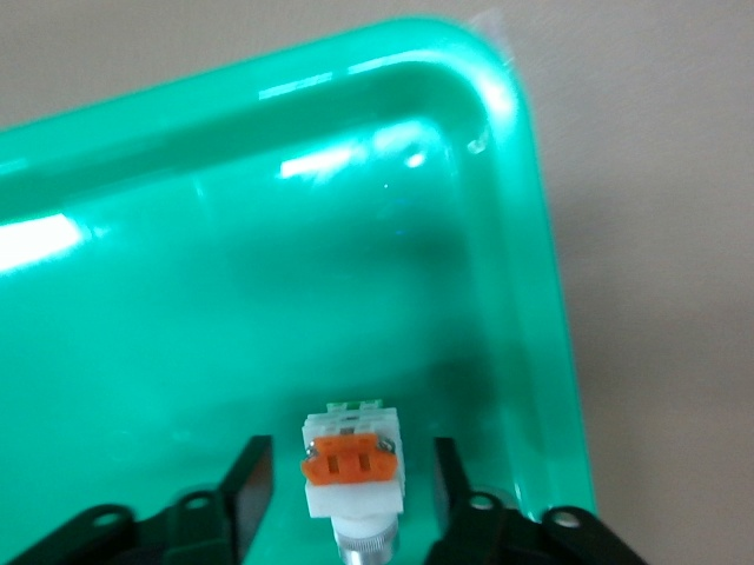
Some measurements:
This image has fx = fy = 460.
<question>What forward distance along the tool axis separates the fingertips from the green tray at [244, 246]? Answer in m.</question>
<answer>0.024</answer>
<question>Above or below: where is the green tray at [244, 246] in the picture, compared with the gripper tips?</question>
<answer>above</answer>
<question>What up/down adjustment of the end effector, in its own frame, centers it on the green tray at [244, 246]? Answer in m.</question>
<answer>up by 0.077</answer>
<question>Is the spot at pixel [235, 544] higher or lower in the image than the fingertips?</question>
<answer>lower</answer>
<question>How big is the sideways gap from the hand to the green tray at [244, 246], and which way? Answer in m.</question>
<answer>left by 0.044</answer>
